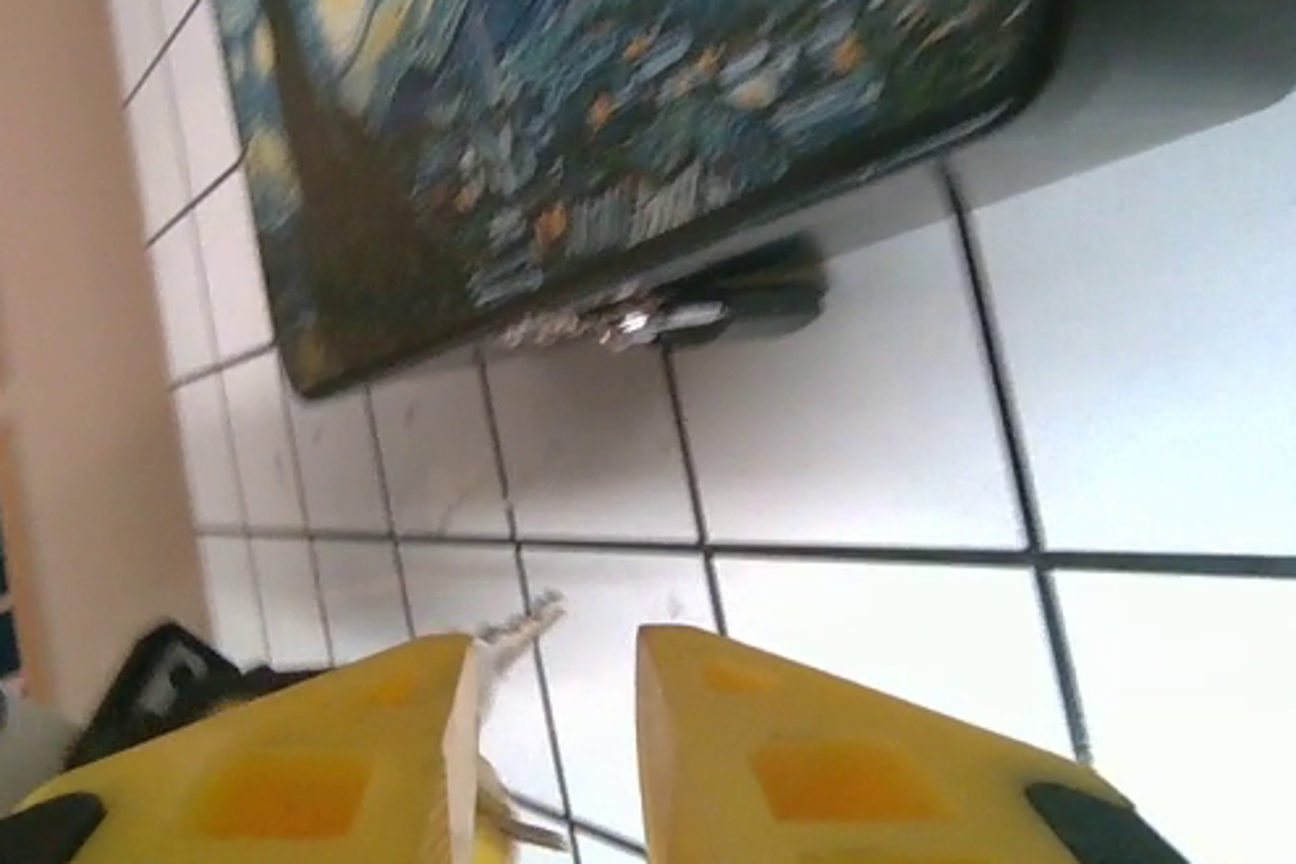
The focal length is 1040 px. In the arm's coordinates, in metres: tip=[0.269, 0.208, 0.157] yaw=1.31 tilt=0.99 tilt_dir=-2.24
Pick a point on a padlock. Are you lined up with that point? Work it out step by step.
Padlock: pixel (702, 299)
Spot straight below the gripper: (1239, 423)
Error right in the picture: about -0.088 m
Error up in the picture: about 0.018 m
Picture right, in the arm's axes = (cos(yaw), sin(yaw)) = (cos(1.31), sin(1.31)) = (0.258, 0.966)
Picture up, in the arm's axes = (-sin(yaw), cos(yaw)) = (-0.966, 0.258)
Move = error right * picture right + error up * picture up = -0.088 * (0.258, 0.966) + 0.018 * (-0.966, 0.258) = (-0.040, -0.080) m
Target = tip + move = (0.269, 0.208) + (-0.040, -0.080) = (0.229, 0.128) m
Length of the move = sqrt((-0.040)^2 + (-0.080)^2) = 0.089 m
Lined up (within 0.02 m)? 0.089 >= 0.02, so no
